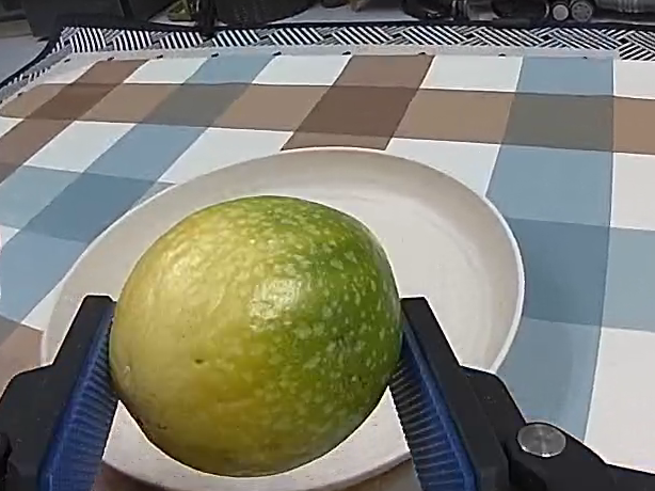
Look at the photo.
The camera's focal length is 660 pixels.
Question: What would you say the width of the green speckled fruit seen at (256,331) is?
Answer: 0.048 m.

